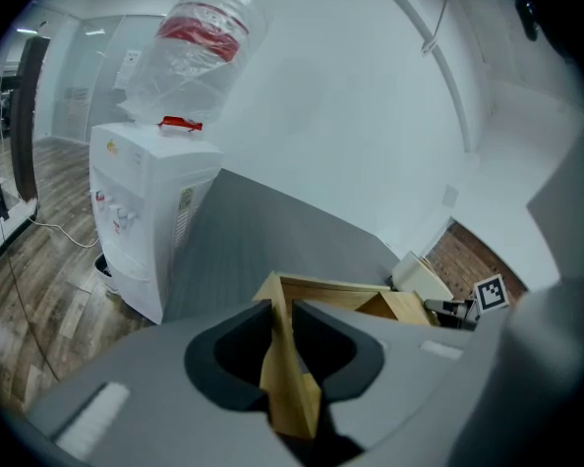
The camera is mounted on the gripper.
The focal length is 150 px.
point-to-point distance the spot at (x=347, y=182)–the spot at (x=249, y=260) (millimetres): 676
the spot at (x=280, y=128) z-depth (millimetres): 494
point-to-point distance the spot at (x=280, y=128)–the spot at (x=373, y=272) (millimetres): 624
the spot at (x=158, y=194) camera distance (millimetres): 223
estimated depth of the spot at (x=379, y=262) (millimetres): 609
farther object (the spot at (x=249, y=260) | the spot at (x=374, y=183)): spot at (x=374, y=183)
the spot at (x=347, y=182)/the spot at (x=373, y=272) farther from lens: spot at (x=347, y=182)
